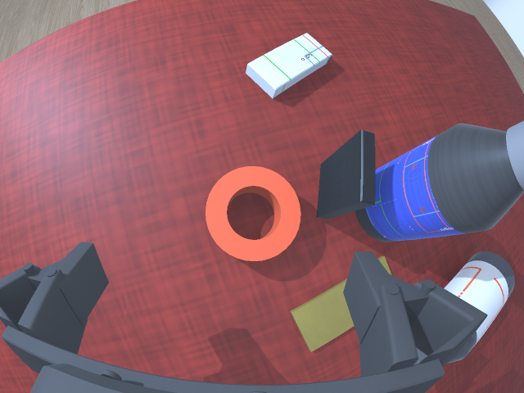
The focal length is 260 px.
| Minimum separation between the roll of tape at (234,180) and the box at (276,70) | 63mm |
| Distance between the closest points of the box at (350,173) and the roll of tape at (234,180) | 17mm |
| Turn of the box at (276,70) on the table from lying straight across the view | 43° |
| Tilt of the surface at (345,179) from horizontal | 90° |
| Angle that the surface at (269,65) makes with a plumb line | 90° |
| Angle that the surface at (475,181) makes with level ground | 59° |
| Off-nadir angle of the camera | 15° |
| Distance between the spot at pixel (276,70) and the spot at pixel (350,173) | 102mm |
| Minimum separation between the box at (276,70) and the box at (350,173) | 62mm |
